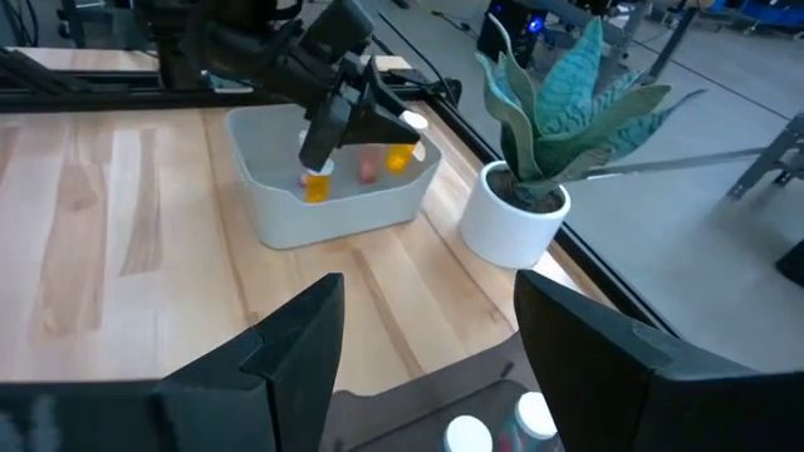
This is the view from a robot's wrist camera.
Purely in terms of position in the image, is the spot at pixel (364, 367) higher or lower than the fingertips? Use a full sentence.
The spot at pixel (364, 367) is lower in the image.
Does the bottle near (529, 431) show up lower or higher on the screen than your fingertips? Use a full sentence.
The bottle near (529, 431) is lower in the frame.
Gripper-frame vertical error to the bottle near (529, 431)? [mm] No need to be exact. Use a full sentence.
In the gripper frame, the vertical correction needed to align with the bottle near (529, 431) is 142 millimetres down.
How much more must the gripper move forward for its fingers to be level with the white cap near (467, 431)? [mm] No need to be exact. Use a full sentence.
Counting only the direction the gripper points, the white cap near (467, 431) is ahead of the jaw tips by 77 millimetres.
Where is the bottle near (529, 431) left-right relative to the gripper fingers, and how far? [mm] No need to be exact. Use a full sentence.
The left/right displacement of the bottle near (529, 431) relative to the tool tip is 66 millimetres right.
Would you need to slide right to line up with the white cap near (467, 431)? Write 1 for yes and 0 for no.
1
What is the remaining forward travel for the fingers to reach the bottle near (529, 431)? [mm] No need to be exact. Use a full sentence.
Ignoring sideways offset, the bottle near (529, 431) is ahead of the fingertips along the tool axis by 85 millimetres.
